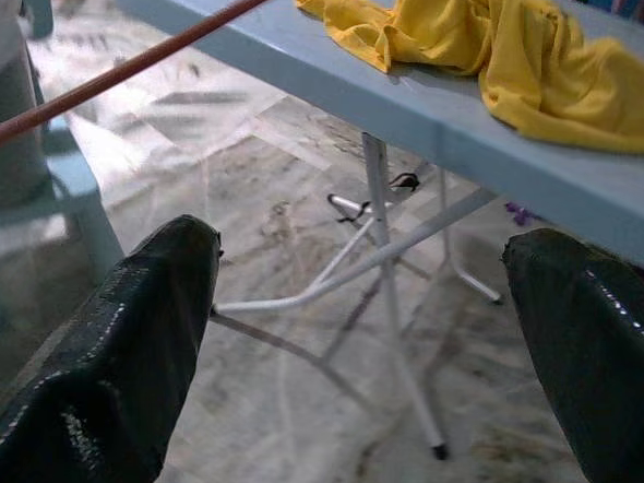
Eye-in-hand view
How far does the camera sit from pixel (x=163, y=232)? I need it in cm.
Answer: 8.5 cm
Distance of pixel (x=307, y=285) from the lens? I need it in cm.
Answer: 117.6 cm
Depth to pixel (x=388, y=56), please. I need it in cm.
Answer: 41.0 cm
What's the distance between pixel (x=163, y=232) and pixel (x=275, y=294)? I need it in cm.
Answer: 106.4 cm
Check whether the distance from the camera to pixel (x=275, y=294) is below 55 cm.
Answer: no
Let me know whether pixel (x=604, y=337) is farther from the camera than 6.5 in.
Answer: no
